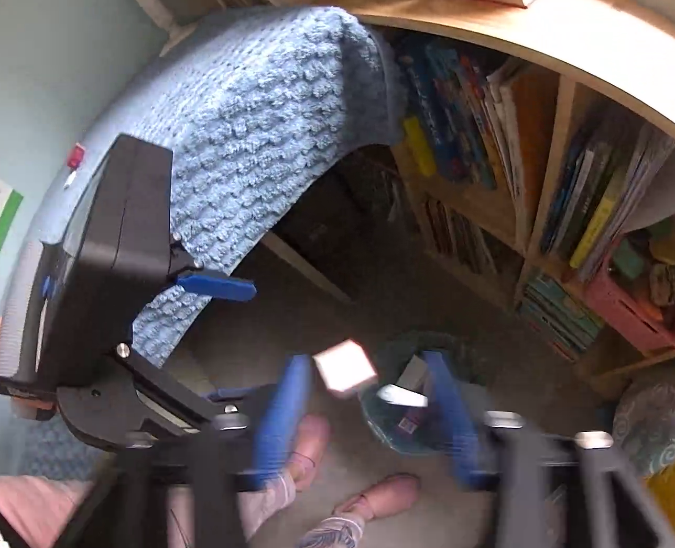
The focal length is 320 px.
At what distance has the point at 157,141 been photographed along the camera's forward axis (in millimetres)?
286

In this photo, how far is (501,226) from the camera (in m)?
0.50

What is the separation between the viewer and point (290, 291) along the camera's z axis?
107.3cm

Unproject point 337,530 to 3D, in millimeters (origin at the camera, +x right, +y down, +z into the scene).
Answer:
(-13, 520, 501)

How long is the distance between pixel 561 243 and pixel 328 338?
71.1 centimetres

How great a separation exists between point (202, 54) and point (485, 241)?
710mm

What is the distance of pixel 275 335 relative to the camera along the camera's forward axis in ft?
3.38

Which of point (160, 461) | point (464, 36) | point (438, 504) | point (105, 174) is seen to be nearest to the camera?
point (160, 461)

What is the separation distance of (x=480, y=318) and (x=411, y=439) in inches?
15.53

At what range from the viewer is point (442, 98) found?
417 mm

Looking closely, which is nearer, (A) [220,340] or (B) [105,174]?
(B) [105,174]

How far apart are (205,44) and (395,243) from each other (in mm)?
770

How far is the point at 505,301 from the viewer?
0.78 metres

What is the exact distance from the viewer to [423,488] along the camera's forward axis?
686mm

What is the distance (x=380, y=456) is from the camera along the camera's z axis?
76.5 cm

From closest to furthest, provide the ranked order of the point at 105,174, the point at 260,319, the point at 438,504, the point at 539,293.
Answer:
the point at 105,174, the point at 539,293, the point at 438,504, the point at 260,319

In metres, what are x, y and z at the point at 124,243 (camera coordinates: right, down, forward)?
(-0.056, -0.008, 0.071)

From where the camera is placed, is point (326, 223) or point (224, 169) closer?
point (224, 169)

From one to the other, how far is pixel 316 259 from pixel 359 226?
0.569 feet

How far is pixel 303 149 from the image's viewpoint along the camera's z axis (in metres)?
0.36

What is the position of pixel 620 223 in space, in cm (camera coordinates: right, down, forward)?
(31.5, -6.0, 25.4)

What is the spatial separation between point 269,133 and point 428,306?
0.69m

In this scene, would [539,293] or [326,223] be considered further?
[326,223]
